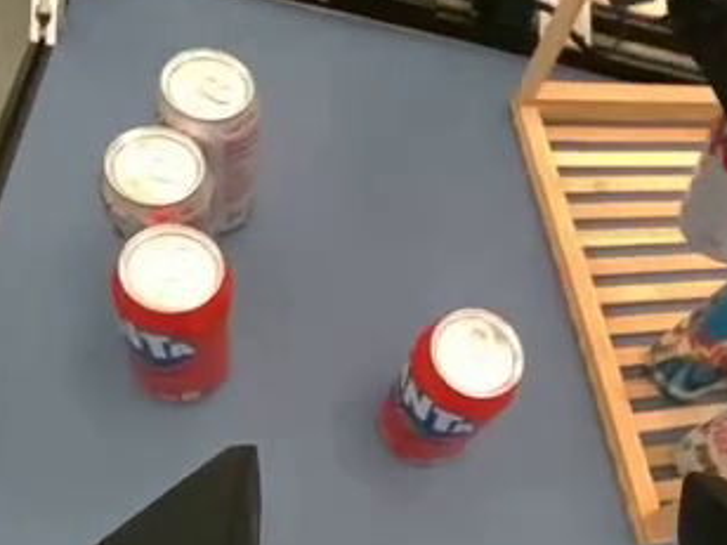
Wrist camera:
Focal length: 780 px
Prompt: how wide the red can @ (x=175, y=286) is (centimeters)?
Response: Something like 6 centimeters.

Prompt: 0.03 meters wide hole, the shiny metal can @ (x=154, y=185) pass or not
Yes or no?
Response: no

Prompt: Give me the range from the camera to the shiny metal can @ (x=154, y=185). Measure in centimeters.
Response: That's 42 centimeters.

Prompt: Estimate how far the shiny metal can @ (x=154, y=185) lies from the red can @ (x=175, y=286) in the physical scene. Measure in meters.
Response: Around 0.06 meters, point to point.

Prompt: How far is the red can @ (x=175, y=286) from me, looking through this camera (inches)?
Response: The camera is 16 inches from the red can @ (x=175, y=286).

